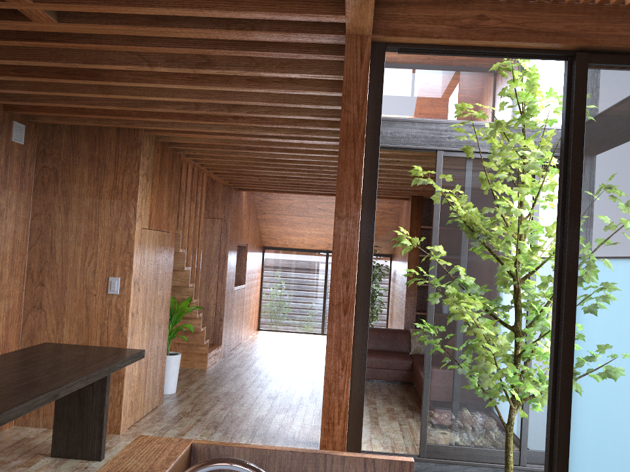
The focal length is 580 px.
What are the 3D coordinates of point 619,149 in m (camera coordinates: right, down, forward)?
(1.17, -0.33, 2.21)

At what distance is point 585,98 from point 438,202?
1291mm

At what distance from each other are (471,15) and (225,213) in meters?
5.84

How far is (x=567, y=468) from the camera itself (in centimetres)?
216

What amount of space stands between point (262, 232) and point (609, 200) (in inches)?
330

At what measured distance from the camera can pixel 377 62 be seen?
230 cm

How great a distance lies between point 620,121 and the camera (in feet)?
7.26

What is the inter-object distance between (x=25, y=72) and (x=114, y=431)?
2.64m

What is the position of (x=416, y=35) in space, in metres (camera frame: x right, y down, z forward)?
(0.39, -0.78, 2.24)

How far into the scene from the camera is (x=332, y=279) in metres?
2.22

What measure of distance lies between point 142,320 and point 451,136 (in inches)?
111

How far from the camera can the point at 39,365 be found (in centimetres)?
325

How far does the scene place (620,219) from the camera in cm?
220

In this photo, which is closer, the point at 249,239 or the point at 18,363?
the point at 18,363

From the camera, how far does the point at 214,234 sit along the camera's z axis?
7756 mm

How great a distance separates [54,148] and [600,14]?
3833mm

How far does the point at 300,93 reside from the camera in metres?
3.10

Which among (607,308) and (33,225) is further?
(33,225)

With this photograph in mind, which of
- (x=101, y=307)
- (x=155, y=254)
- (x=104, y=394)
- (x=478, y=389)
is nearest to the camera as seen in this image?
(x=478, y=389)

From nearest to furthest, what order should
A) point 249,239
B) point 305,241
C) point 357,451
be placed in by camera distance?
point 357,451 < point 249,239 < point 305,241

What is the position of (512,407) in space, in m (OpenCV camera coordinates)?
(1.09, 0.94, 3.18)

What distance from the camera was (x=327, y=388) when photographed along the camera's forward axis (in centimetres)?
221

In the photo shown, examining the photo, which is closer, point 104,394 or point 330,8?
point 330,8
